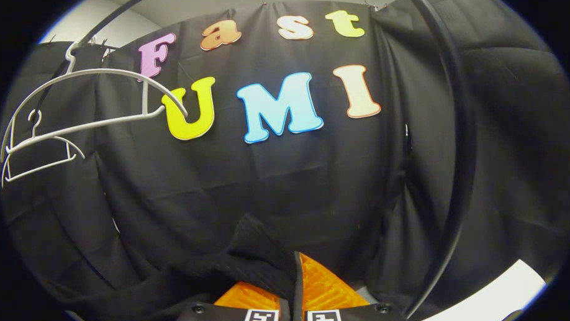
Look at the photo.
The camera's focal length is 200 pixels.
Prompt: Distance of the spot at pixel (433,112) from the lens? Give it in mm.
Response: About 638 millimeters

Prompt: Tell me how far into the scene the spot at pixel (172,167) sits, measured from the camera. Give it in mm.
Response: About 847 millimeters

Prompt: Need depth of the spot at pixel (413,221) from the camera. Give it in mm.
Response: About 774 millimeters

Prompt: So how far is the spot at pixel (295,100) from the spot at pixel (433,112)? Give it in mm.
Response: About 613 millimeters

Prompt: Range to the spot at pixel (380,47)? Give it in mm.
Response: About 816 millimeters

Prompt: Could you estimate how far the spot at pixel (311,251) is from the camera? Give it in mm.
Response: About 872 millimeters

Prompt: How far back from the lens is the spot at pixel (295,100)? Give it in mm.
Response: About 851 millimeters

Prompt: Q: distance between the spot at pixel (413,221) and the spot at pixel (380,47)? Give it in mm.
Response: About 1035 millimeters

